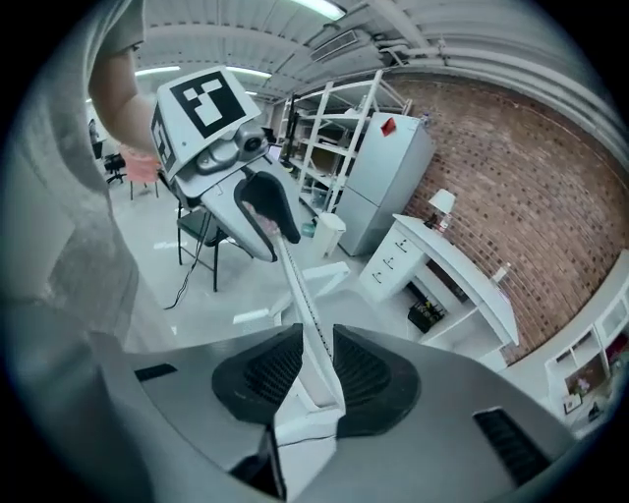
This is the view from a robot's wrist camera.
the point at <323, 167> observed depth:
263 cm
estimated depth of the point at <336, 220>:
145 cm
deeper of the point at <301, 186> and the point at <354, 196>:
the point at <301, 186>
direct distance the point at <298, 172>–the point at <301, 186>:
51 cm
the point at <298, 172> farther than the point at <383, 244> by:
148 cm
estimated depth of the point at <324, 128>:
230 cm
the point at <354, 196> to the point at <324, 128> straight line:
193 cm
